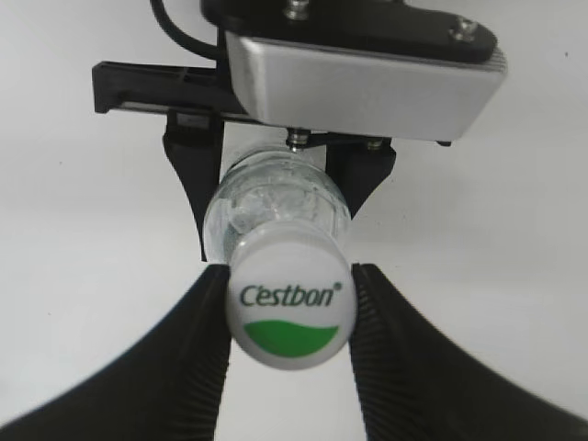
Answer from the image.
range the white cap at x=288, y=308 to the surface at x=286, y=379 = 9in.
